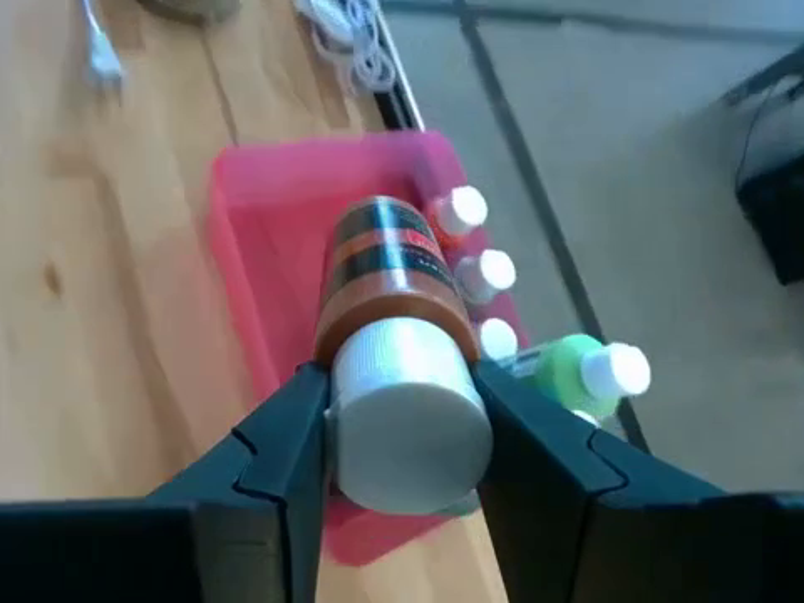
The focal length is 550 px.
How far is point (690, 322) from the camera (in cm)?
191.4
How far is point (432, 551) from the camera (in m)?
0.380
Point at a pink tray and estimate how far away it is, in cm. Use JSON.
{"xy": [283, 185], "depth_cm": 39.2}
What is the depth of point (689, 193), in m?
2.143
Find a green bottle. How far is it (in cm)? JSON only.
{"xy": [588, 371], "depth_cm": 28.7}
